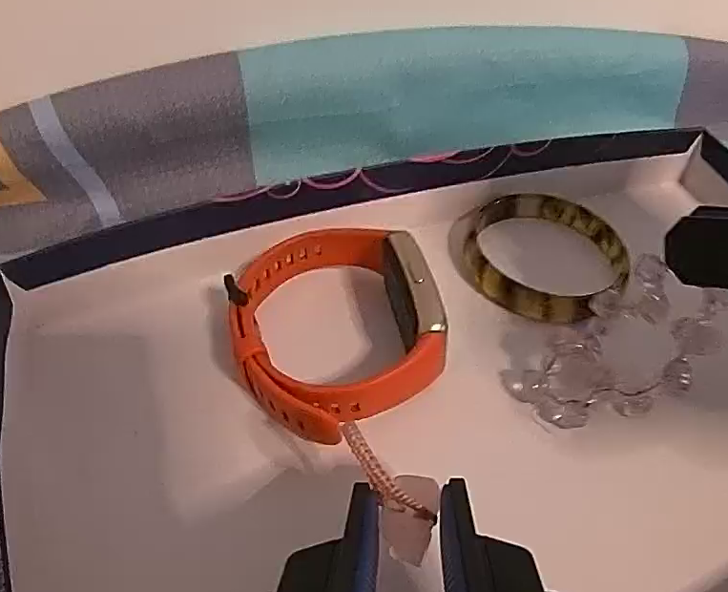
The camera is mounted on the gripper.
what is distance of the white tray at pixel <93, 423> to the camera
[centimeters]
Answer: Roughly 15.8 centimetres from the viewpoint.
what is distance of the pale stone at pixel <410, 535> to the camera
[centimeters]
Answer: Roughly 12.2 centimetres from the viewpoint.
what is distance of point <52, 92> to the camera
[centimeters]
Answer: Roughly 22.4 centimetres from the viewpoint.
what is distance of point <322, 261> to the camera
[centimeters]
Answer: Roughly 19.7 centimetres from the viewpoint.
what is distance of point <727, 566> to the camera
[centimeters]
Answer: Roughly 12.7 centimetres from the viewpoint.
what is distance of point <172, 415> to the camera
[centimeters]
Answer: Roughly 16.1 centimetres from the viewpoint.
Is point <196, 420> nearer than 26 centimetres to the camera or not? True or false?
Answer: True.
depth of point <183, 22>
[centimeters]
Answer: 22.7 centimetres, roughly.
